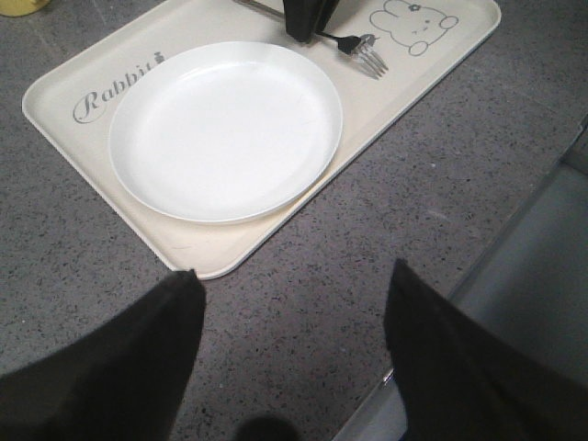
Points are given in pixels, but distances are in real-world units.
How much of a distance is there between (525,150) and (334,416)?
0.239m

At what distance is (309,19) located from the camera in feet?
1.275

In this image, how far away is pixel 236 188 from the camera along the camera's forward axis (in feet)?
1.115

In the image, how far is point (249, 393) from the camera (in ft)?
0.881

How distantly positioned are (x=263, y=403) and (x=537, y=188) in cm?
24.1

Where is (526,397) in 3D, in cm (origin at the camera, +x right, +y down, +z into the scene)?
(3.5, 3.0, 6.8)

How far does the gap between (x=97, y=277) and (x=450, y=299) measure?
240 mm

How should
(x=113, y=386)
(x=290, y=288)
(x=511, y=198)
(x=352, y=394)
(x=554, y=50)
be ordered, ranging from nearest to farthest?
(x=113, y=386) < (x=352, y=394) < (x=290, y=288) < (x=511, y=198) < (x=554, y=50)

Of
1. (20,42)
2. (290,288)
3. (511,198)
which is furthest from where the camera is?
(20,42)

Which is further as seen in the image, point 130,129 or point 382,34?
point 382,34

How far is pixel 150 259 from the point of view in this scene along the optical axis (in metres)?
0.319

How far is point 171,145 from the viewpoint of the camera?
1.207ft

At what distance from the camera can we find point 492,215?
12.53 inches

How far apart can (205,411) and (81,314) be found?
0.108m

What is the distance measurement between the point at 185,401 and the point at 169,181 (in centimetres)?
15.9

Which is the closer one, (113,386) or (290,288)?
(113,386)

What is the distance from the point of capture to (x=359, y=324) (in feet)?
0.934

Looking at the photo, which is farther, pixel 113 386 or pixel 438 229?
pixel 438 229

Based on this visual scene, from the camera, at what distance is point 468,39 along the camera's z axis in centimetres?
41.1

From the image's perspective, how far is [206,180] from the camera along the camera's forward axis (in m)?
0.346

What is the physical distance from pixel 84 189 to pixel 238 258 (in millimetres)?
145

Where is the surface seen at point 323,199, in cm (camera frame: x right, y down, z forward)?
(2.2, 0.0, 33.5)

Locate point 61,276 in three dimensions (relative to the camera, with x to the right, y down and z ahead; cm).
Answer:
(-16.3, 5.3, 31.8)
